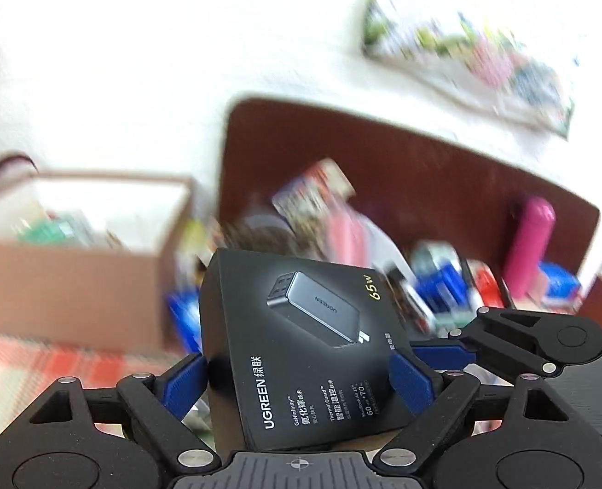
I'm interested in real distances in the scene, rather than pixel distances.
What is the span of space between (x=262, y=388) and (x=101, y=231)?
1.268ft

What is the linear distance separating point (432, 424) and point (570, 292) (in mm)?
734

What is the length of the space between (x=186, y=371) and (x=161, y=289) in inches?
7.49

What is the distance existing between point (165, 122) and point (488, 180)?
540mm

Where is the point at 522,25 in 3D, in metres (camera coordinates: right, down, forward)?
(0.355, -0.366, 0.385)

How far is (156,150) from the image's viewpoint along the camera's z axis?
0.472 metres

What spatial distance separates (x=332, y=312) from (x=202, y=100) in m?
0.413

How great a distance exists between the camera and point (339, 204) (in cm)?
45.7

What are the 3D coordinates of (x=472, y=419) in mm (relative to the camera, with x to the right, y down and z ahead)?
(49, 48, 79)

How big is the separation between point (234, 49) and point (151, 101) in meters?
0.141

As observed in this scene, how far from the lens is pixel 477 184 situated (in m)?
0.544

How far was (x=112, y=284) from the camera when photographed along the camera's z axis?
0.269 meters

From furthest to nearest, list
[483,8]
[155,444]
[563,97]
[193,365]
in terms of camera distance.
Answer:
[563,97] > [483,8] > [193,365] > [155,444]

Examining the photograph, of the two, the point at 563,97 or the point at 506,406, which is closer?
the point at 506,406

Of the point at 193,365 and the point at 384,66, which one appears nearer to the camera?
the point at 193,365

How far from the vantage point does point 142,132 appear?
455 mm

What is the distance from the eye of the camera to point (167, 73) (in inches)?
16.70

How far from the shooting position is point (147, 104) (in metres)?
0.438

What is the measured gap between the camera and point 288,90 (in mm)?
465

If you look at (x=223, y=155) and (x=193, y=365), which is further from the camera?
(x=223, y=155)

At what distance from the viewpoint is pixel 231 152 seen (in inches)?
18.89

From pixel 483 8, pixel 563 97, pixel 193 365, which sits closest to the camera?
pixel 193 365

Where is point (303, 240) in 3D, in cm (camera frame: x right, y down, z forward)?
(0.3, -0.5, 45.3)
